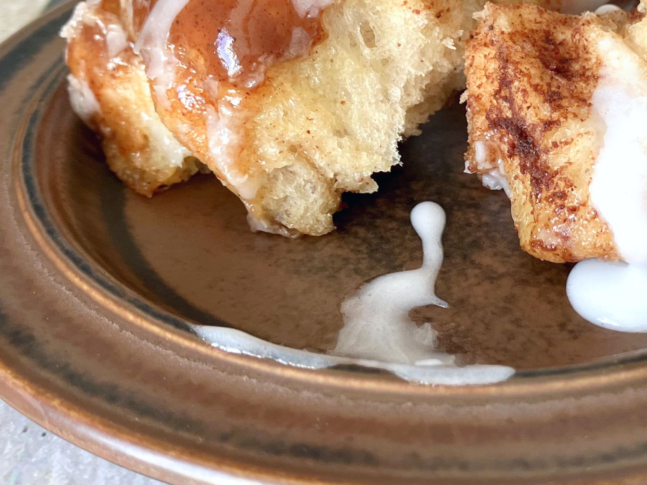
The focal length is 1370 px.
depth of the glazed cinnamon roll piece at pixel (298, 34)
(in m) About 0.239 meters.
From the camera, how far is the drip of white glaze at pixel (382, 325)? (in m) About 0.224 meters.
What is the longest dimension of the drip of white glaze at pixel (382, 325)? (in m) About 0.051 meters.
